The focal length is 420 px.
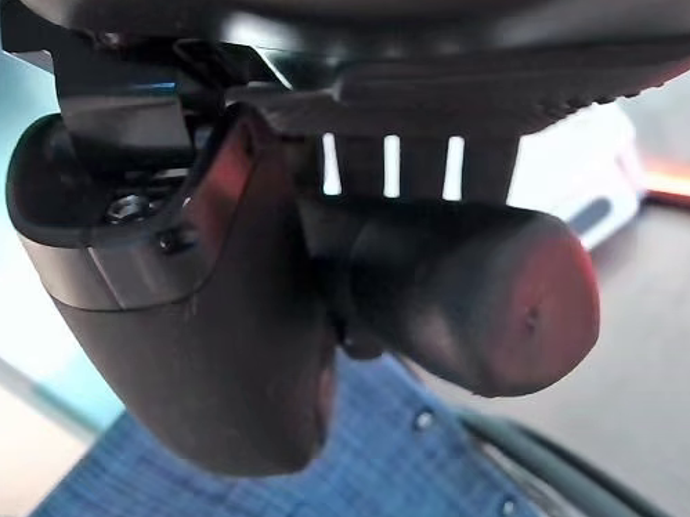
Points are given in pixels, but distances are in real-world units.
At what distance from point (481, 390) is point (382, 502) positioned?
16.1 cm

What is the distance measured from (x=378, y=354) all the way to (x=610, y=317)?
0.839 metres

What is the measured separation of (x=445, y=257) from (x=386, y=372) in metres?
0.146

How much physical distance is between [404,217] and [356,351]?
0.032 metres

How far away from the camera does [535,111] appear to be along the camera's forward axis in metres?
0.066

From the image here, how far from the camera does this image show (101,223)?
0.190 feet

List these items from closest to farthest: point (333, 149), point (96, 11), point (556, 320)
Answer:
point (96, 11), point (556, 320), point (333, 149)

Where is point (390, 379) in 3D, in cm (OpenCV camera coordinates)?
(2.3, 6.1, 20.7)

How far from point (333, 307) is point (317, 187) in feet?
0.111

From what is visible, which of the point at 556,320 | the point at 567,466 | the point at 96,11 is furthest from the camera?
the point at 567,466

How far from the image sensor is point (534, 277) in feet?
0.231

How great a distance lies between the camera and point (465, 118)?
0.070 m

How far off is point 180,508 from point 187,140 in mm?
143

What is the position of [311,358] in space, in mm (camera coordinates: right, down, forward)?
(-7, 20, 81)

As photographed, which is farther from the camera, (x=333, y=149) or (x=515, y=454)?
(x=515, y=454)

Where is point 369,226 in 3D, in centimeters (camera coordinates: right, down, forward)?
(0.5, -0.7, 8.6)

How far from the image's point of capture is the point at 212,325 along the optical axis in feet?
0.210

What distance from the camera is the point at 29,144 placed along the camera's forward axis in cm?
6.8

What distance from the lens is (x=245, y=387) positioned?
7.0 centimetres

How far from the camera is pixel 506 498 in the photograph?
0.231m

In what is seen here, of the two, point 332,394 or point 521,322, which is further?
point 332,394

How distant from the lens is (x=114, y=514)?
0.449ft

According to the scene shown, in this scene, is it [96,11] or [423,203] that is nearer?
[96,11]
